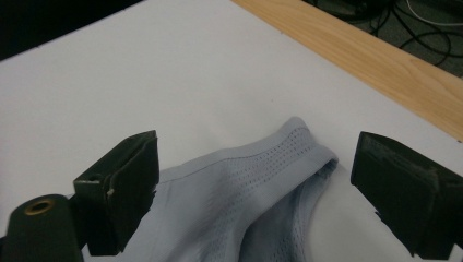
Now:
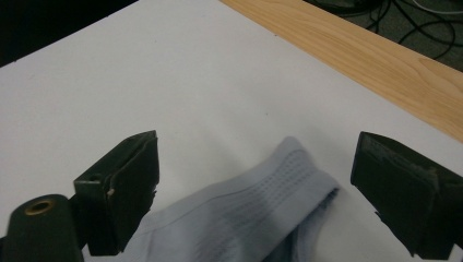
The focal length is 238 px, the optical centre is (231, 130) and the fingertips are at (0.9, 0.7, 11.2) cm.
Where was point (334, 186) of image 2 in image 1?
[332, 157]
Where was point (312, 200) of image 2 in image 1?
[312, 167]
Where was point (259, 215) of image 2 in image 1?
[264, 176]
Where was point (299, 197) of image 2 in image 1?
[301, 164]
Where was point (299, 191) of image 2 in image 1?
[301, 160]
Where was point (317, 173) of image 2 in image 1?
[317, 146]
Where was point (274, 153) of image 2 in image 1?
[280, 129]
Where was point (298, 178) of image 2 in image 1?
[301, 150]
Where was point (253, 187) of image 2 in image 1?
[260, 154]
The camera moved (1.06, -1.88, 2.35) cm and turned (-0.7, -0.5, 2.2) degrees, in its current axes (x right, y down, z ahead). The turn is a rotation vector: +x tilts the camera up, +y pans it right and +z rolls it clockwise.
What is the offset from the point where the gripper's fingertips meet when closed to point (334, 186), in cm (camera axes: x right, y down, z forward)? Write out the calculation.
Match in image 1: (332, 157)
Lens distortion: small
Without the rotation = (332, 157) rotated by (0.7, 0.5, -2.2) degrees = (335, 150)
Disparity in y = 150 − 186 = -36 px
Pixels from centre = 150 − 130 = 20 px
Depth = (focal length × move down − pixels from centre × move ahead) / disparity = (238 × (-1.88) − 20 × 2.35) / (-36) = (-447.44 − 47) / (-36) = -494.44 / (-36) = 13.7 cm
Right of the camera = (x − centre x) × depth / focal length = (334 − 231) × 13.7 / 238 = 5.9 cm
Down from the camera = (y − centre y) × depth / focal length = (186 − 130) × 13.7 / 238 = 3.2 cm
Offset = (right, down, depth) − fingertips = (5.9, 3.2, 13.7) − (0.9, 0.7, 11.2) = (5.0, 2.5, 2.5) cm
Between the fingers? no
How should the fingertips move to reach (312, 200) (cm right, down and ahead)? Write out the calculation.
Match in image 1: (312, 167)
Lens distortion: small
Without the rotation = (312, 167) rotated by (0.7, 0.5, -2.2) degrees = (315, 161)
Disparity in y = 161 − 200 = -39 px
Pixels from centre = 161 − 130 = 31 px
Depth = (focal length × move down − pixels from centre × move ahead) / disparity = (238 × (-1.88) − 31 × 2.35) / (-39) = (-447.44 − 72.85) / (-39) = -520.29 / (-39) = 13.3 cm
Right of the camera = (x − centre x) × depth / focal length = (312 − 231) × 13.3 / 238 = 4.5 cm
Down from the camera = (y − centre y) × depth / focal length = (200 − 130) × 13.3 / 238 = 3.9 cm
Offset = (right, down, depth) − fingertips = (4.5, 3.9, 13.3) − (0.9, 0.7, 11.2) = (3.6, 3.2, 2.1) cm
Between the fingers? no
